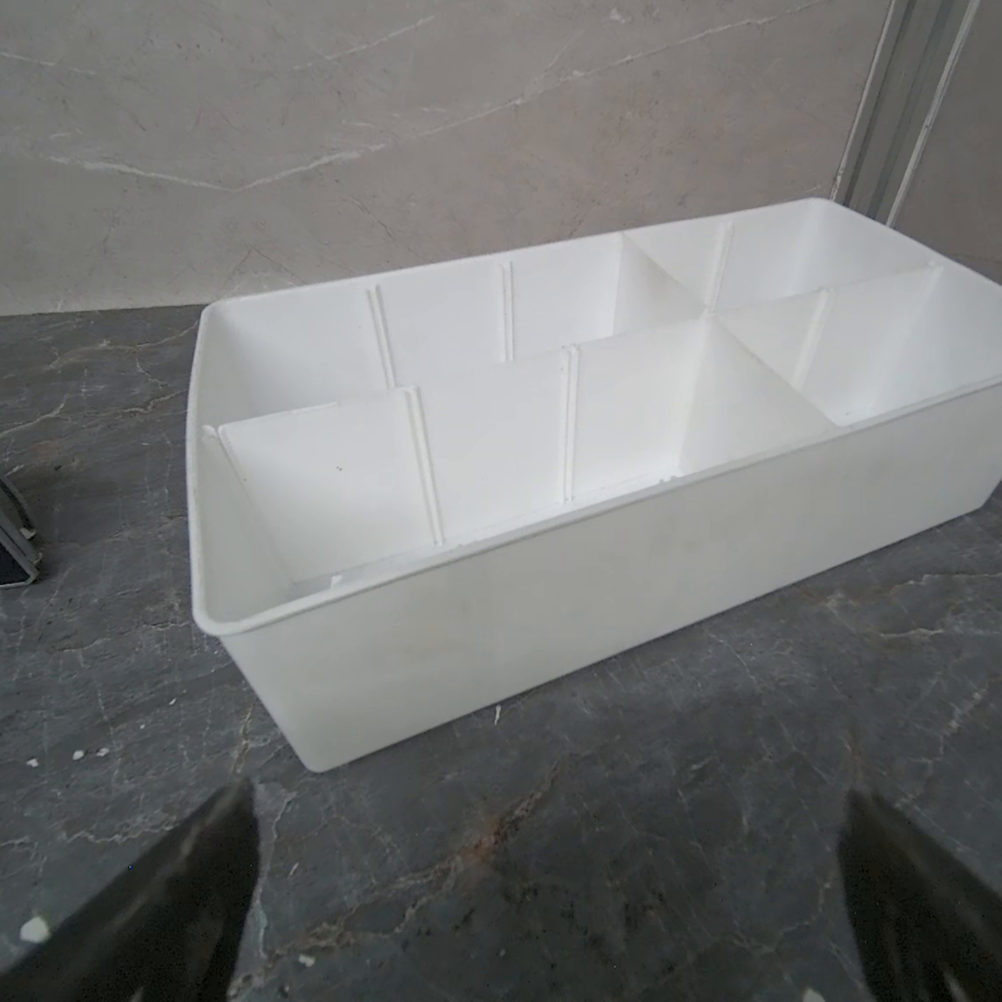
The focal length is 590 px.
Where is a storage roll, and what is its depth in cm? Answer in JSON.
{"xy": [654, 607], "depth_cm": 20.8}
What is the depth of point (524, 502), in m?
0.272
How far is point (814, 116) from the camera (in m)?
0.426
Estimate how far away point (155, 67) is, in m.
0.348
